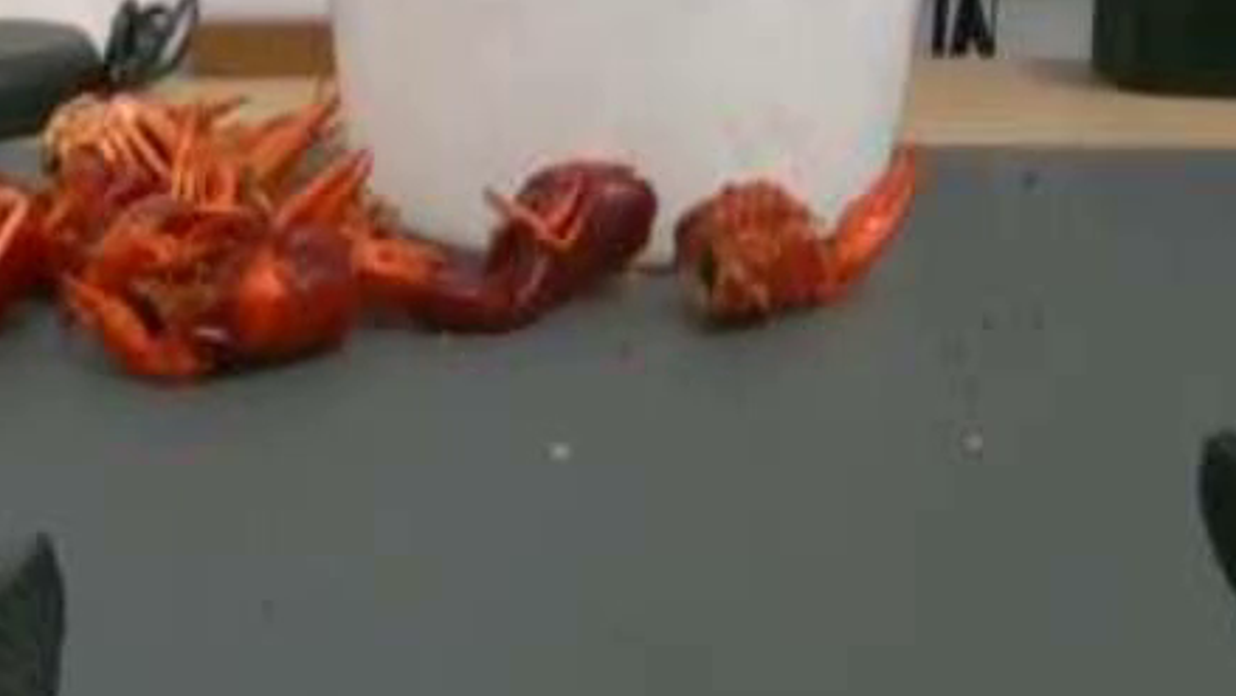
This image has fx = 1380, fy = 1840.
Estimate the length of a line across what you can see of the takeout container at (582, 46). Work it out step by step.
Physical span: about 17.9 cm
Edges: (335, 42), (912, 53)
Span in pixels = sqrt((912 - 335)^2 + (53 - 42)^2) = 577 px
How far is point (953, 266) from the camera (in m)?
0.41
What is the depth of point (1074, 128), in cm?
59.2
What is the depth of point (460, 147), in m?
0.41
